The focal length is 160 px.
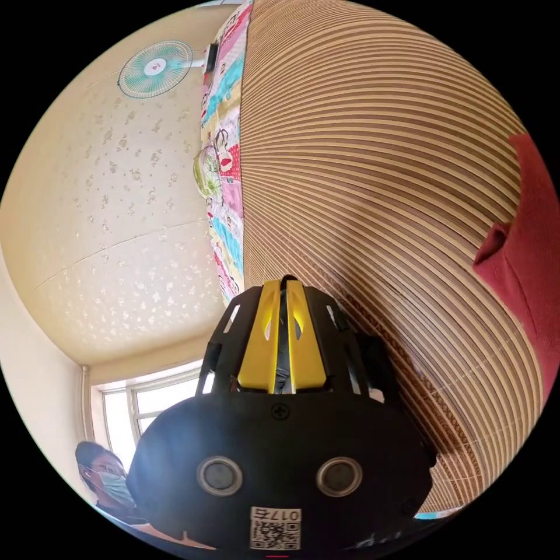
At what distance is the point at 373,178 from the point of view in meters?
0.115

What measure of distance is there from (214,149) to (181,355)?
2030mm

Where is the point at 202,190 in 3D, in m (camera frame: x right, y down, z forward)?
(-0.447, -0.548, 0.786)

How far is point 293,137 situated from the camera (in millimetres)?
175

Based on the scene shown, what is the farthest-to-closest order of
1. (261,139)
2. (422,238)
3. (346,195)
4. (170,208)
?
1. (170,208)
2. (261,139)
3. (346,195)
4. (422,238)

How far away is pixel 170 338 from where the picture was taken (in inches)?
64.57

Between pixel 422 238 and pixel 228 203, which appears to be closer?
pixel 422 238

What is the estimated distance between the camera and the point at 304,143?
16.4 cm

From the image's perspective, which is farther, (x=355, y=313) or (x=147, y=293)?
(x=147, y=293)

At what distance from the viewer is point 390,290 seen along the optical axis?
0.450 feet

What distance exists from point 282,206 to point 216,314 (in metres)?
1.737

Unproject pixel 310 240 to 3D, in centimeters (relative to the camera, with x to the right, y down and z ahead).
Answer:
(4.2, -6.6, 22.7)

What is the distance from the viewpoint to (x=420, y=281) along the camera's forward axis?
10.7cm

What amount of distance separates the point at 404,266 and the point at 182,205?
128.8 centimetres

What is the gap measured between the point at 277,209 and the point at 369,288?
20.9cm

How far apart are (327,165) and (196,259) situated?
1.356 metres

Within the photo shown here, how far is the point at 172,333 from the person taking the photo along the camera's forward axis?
5.311 ft

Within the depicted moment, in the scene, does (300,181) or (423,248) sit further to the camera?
(300,181)

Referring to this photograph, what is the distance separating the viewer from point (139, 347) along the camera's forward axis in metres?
1.474

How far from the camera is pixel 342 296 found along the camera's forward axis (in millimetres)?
202

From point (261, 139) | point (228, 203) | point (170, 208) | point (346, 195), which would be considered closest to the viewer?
point (346, 195)

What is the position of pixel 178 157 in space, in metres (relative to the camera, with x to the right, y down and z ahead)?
(-0.663, -0.834, 0.747)

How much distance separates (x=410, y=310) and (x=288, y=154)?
255mm
